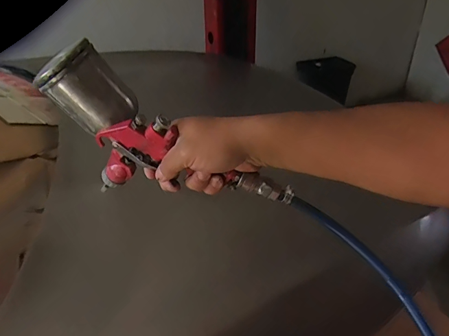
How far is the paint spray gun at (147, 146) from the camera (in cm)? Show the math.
Opposite edges: (70, 45), (288, 204)
Real span ≈ 31.5 cm
Apparent span = √((288 − 70)² + (204 − 45)²) = 270 px
Focal length ≈ 390 px
Distance = focal length × real span ÷ apparent span = 390 × 31.5 ÷ 270 = 45.5 cm
